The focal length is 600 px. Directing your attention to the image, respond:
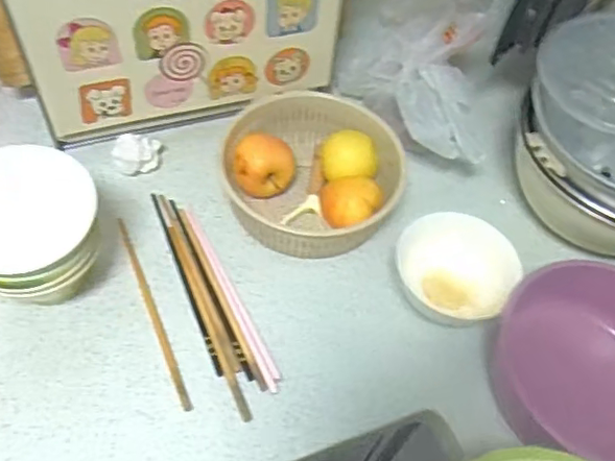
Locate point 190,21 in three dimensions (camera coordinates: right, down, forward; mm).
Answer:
(-124, -221, 633)

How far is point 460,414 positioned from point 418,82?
379 millimetres

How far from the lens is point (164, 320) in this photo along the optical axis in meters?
0.619

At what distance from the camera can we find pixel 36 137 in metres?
0.787

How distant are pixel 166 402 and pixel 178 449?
46 mm

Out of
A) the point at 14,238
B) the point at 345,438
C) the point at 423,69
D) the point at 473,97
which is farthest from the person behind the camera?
the point at 473,97

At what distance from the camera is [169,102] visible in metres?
0.705

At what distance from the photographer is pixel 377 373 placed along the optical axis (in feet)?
1.993

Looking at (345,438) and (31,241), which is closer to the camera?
(31,241)

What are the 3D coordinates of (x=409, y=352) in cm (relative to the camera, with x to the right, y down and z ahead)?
(10.5, 12.5, 61.9)

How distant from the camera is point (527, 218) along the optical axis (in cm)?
72.9

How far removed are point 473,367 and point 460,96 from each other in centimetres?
29.6

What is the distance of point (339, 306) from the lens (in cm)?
64.7

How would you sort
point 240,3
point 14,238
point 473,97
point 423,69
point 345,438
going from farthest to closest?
point 473,97
point 423,69
point 240,3
point 345,438
point 14,238

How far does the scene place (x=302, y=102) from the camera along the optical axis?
2.371 ft

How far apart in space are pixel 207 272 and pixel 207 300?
3.6cm

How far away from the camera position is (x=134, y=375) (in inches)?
22.97

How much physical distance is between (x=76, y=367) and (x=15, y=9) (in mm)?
344

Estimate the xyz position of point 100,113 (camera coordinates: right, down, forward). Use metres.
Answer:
(-0.238, -0.135, 0.688)

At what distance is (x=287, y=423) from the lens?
1.883 ft

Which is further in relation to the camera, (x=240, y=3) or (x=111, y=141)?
(x=111, y=141)

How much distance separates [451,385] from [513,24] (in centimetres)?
41.0
